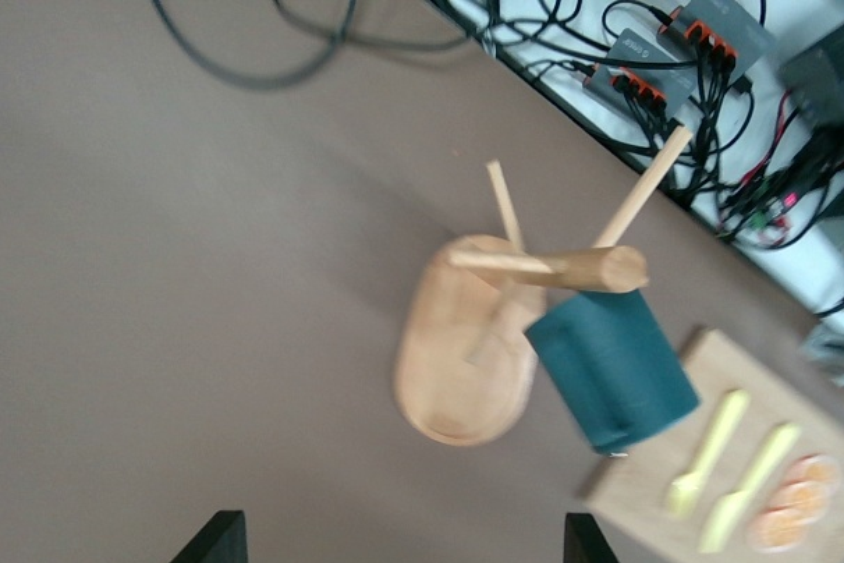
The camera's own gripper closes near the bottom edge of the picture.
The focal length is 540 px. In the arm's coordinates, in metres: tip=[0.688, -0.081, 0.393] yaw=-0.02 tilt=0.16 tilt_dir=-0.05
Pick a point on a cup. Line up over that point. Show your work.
Cup: at (612, 372)
Where the gripper would land: (366, 367)
Gap right in the picture ≈ 0.133 m
Gap up in the picture ≈ 0.029 m
Picture right, in the arm's axes = (cos(yaw), sin(yaw)) = (cos(-0.02), sin(-0.02)) = (1.000, -0.020)
Picture up, in the arm's axes = (-sin(yaw), cos(yaw)) = (0.020, 1.000)
Move = gap right × picture right + gap up × picture up = 0.133 × (1.000, -0.020) + 0.029 × (0.020, 1.000) = (0.134, 0.026) m
Goal = tip + move = (0.688, -0.081) + (0.134, 0.026) = (0.822, -0.055) m
Length of the move = √(0.134² + 0.026²) = 0.136 m
Lined up before moving (within 0.02 m)? 0.136 ≥ 0.02, so no
